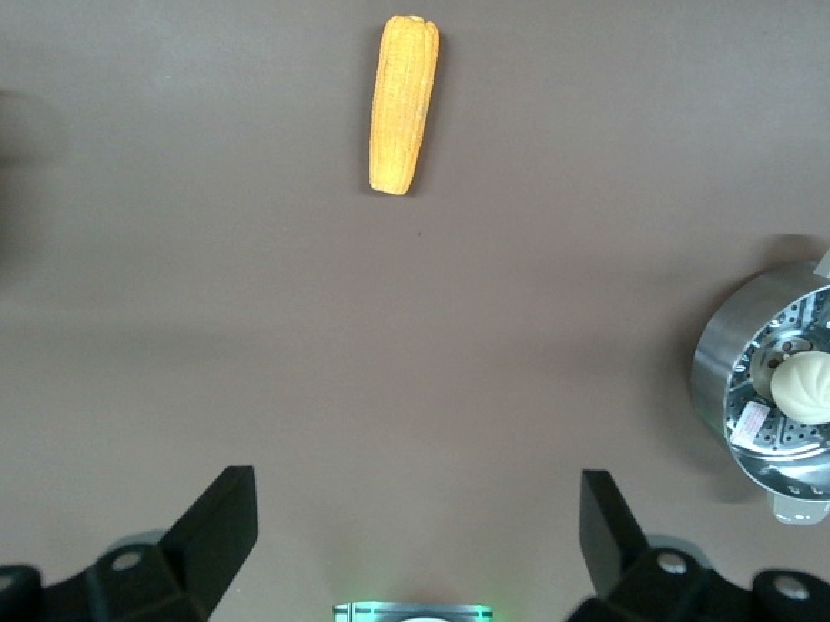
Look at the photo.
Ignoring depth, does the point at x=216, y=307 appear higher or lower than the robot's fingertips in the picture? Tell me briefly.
The point at x=216, y=307 is higher in the picture.
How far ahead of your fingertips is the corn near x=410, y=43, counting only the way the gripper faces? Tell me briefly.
The along-axis distance from the fingertips to the corn near x=410, y=43 works out to 0.33 meters.
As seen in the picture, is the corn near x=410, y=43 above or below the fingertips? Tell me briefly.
In the picture, the corn near x=410, y=43 is above the fingertips.
